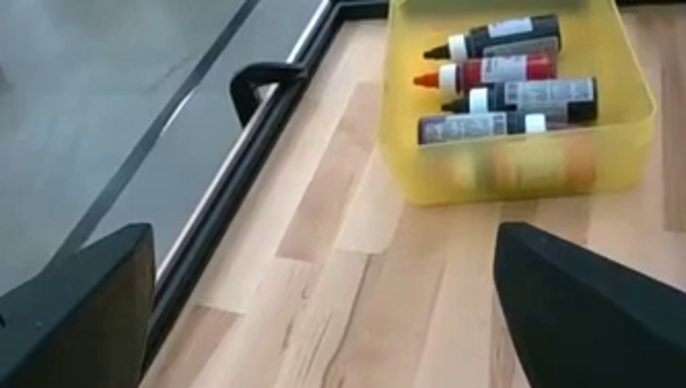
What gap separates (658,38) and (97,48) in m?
2.681

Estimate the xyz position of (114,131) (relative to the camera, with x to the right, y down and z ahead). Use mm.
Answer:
(-836, -227, 2351)

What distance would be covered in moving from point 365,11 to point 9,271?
164.4 centimetres

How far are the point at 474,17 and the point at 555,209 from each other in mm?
264

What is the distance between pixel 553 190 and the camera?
0.502 meters

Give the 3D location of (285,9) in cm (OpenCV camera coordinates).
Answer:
(-24.1, -76.2, 269.5)

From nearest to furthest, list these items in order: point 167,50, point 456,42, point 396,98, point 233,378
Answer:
point 233,378
point 396,98
point 456,42
point 167,50

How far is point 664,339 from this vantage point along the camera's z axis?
0.074 meters

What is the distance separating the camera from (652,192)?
49.0cm

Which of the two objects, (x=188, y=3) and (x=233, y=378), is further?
(x=188, y=3)

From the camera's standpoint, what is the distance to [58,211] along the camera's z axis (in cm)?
210.2

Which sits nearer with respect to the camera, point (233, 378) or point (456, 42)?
point (233, 378)

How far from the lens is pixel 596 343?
86 millimetres

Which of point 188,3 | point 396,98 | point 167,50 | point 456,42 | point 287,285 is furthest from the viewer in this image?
point 188,3

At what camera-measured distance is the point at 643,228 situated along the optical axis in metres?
0.470

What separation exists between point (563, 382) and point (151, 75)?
264.9cm

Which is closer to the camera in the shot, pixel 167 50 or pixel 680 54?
pixel 680 54

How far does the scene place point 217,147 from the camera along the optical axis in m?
2.132

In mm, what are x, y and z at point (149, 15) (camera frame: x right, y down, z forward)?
(-902, -827, 2966)

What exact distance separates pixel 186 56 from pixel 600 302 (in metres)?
2.671

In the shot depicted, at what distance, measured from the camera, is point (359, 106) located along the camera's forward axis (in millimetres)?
639

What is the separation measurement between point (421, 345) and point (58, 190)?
200.9 cm

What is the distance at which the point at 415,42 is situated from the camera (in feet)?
2.172
